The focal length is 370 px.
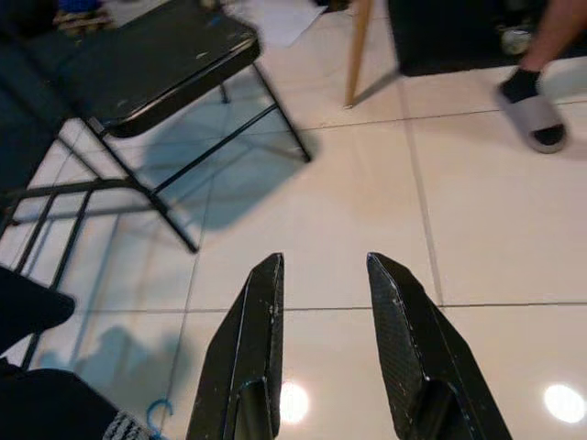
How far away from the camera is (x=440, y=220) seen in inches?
34.14

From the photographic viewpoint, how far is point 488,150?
0.941m

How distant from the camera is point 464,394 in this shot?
65mm

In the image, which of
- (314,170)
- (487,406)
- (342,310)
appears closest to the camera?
(487,406)

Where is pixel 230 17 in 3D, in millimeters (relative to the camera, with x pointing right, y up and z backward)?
(-134, 425, -793)

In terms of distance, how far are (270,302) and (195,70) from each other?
2.388ft

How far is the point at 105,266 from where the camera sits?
3.275 ft

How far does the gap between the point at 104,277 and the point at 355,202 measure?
0.688 m

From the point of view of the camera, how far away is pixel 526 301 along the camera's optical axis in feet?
2.449

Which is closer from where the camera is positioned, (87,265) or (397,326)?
(397,326)

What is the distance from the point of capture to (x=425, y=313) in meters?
0.081

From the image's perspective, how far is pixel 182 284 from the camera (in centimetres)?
92.2

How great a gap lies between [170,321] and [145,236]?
269 millimetres

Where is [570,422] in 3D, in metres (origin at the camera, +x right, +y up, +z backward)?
(0.469, -0.349, -0.632)

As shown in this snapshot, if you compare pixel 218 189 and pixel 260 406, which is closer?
pixel 260 406

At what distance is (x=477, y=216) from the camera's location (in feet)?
2.804

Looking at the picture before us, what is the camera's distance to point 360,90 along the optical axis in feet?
3.832

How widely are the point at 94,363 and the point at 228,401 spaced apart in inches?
37.97

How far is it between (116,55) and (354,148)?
62.8cm

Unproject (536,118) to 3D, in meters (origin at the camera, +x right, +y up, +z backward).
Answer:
(0.584, 0.235, -0.889)

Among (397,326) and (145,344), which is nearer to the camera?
(397,326)

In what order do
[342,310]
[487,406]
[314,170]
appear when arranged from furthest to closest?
1. [314,170]
2. [342,310]
3. [487,406]
